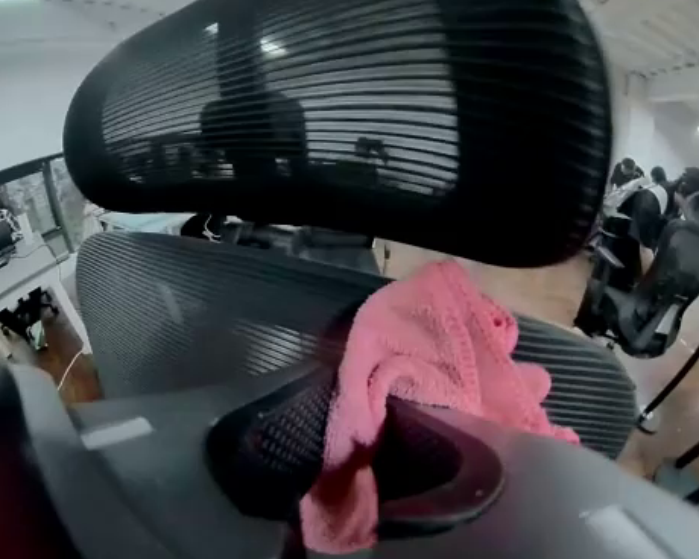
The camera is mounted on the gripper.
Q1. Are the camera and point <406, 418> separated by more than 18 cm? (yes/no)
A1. no

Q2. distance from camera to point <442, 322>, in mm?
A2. 100 mm

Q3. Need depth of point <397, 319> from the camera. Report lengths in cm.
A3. 10 cm

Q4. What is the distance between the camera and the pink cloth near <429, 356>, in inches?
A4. 4 in

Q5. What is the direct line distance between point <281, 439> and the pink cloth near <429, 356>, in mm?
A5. 68 mm

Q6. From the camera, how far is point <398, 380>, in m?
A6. 0.09 m

